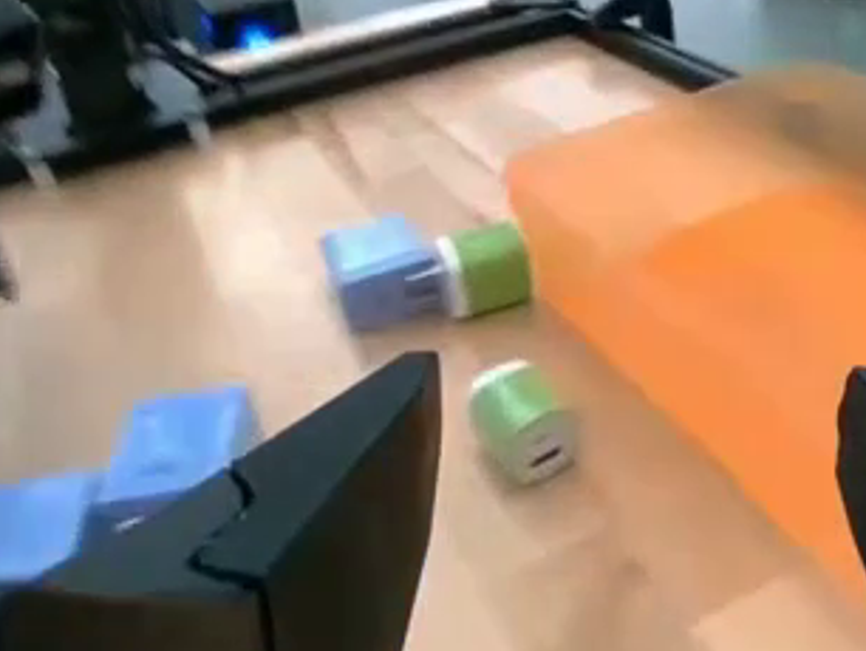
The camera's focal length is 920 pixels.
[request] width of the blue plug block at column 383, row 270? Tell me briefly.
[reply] The blue plug block at column 383, row 270 has a width of 49 millimetres.
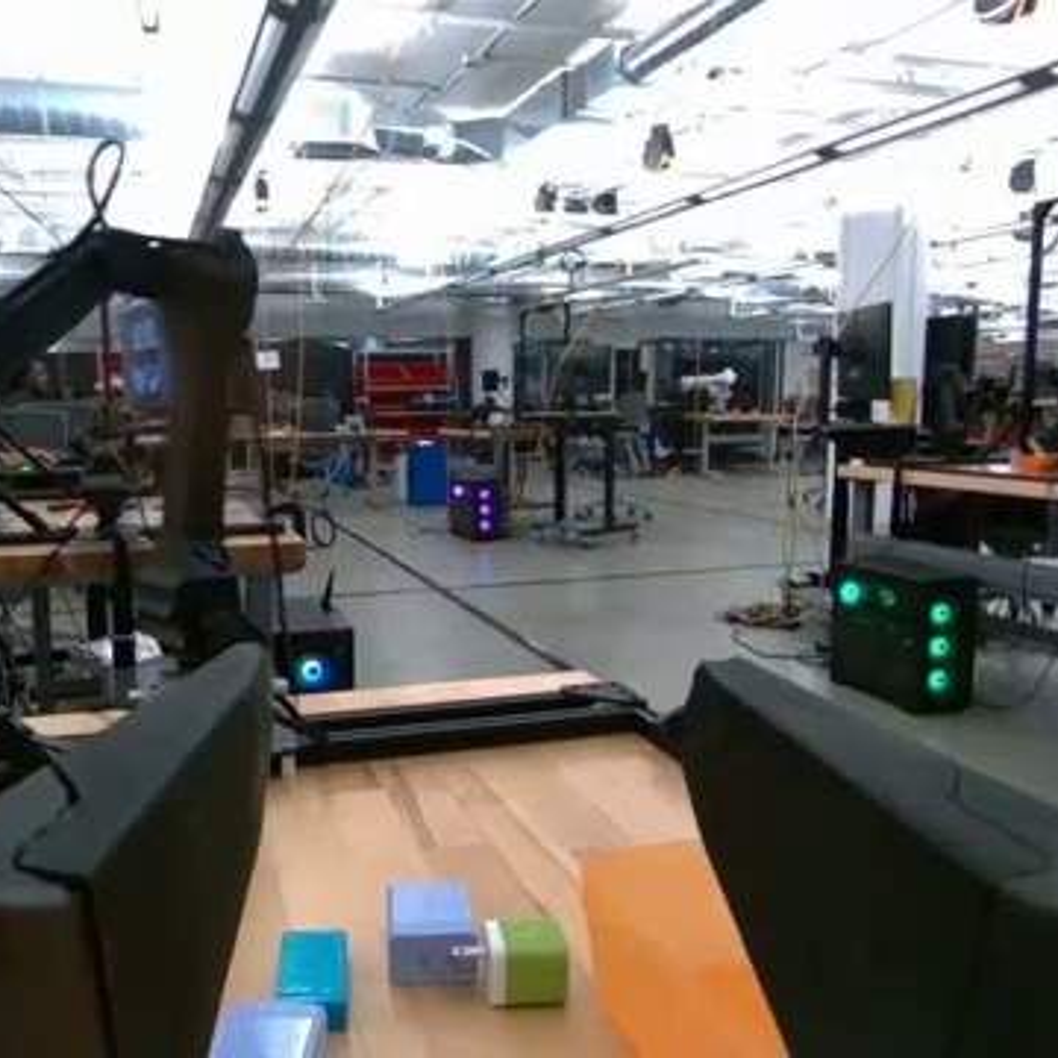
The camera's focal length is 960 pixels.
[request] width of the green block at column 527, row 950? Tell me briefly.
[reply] The green block at column 527, row 950 has a width of 40 millimetres.
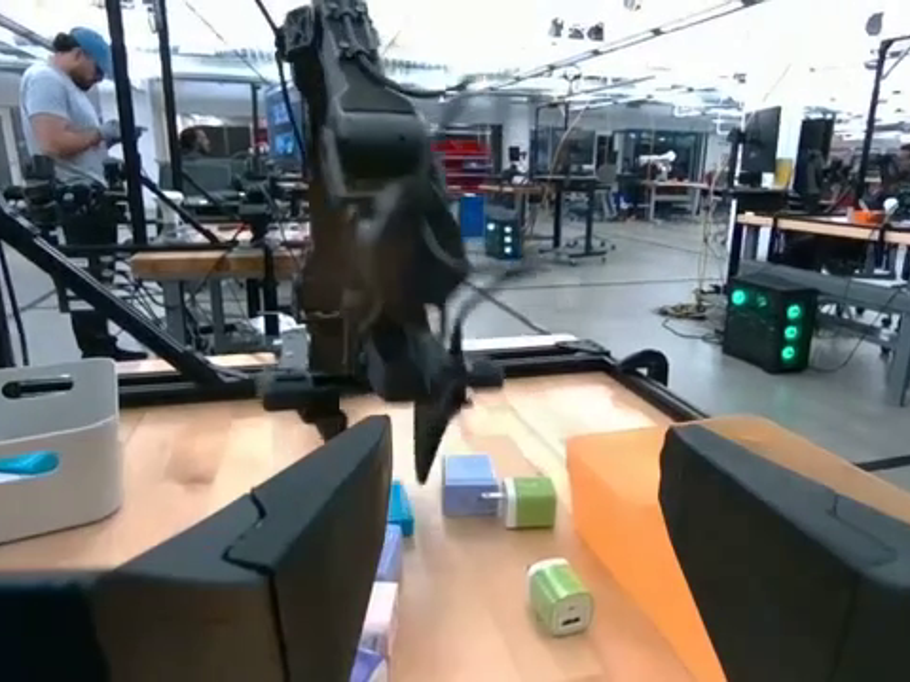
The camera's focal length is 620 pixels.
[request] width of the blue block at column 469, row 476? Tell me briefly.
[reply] The blue block at column 469, row 476 has a width of 42 millimetres.
